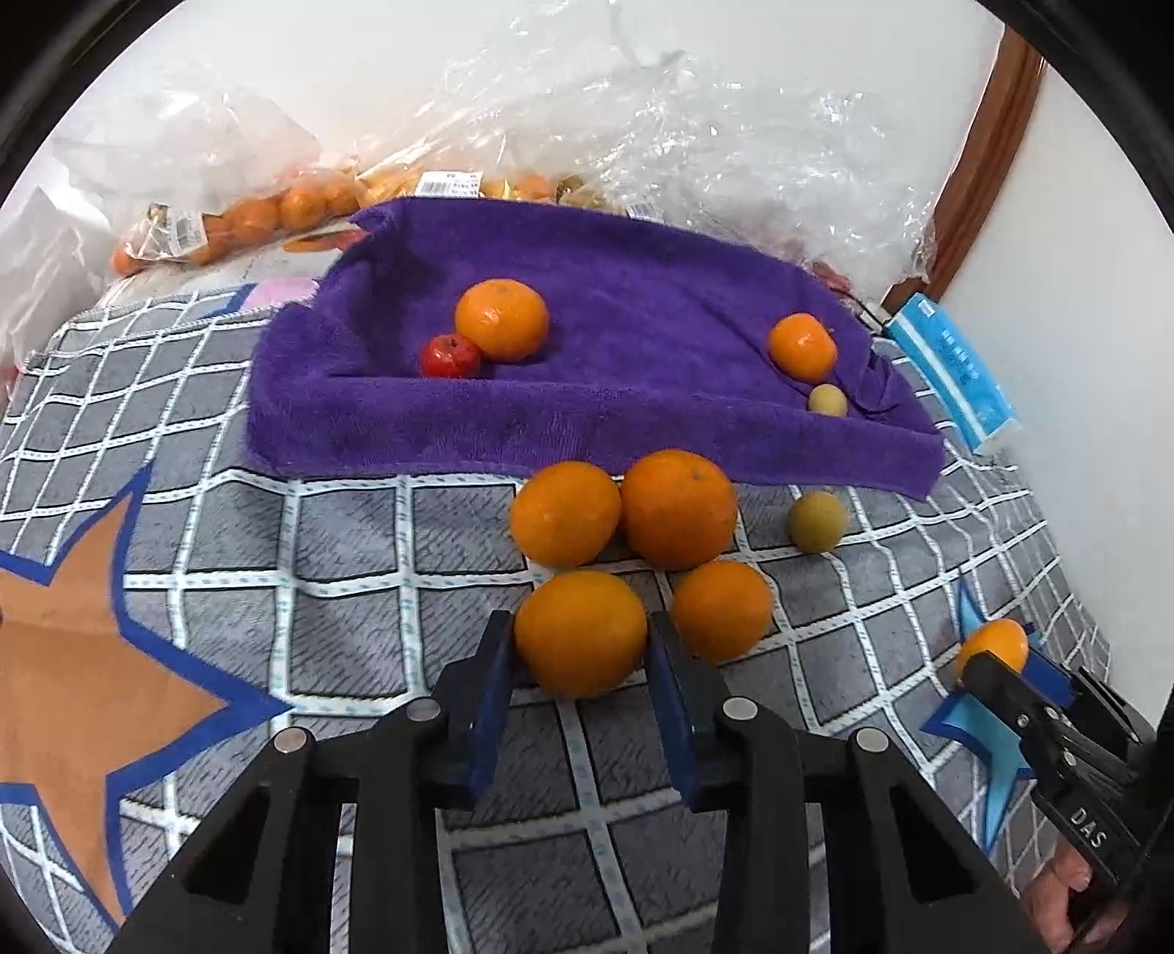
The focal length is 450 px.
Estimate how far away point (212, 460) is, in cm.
13.0
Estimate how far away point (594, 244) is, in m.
0.275
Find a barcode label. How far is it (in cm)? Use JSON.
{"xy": [434, 183], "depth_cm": 26.7}
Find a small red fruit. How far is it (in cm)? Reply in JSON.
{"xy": [450, 356], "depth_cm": 16.5}
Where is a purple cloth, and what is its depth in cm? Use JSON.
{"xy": [662, 319], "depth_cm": 25.3}
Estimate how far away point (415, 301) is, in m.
0.209
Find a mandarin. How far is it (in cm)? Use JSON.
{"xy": [679, 518], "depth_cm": 14.0}
